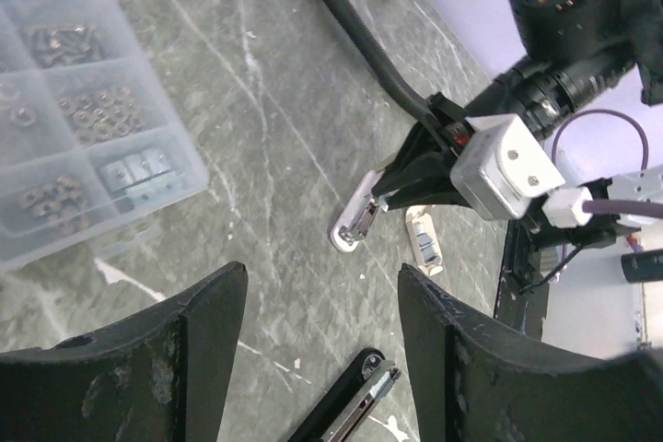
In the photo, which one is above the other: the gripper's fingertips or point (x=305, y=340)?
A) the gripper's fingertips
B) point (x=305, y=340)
A
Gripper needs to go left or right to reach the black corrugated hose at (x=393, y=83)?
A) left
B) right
B
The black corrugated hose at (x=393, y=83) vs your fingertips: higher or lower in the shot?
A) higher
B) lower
A
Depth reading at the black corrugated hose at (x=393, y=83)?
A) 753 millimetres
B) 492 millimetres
B
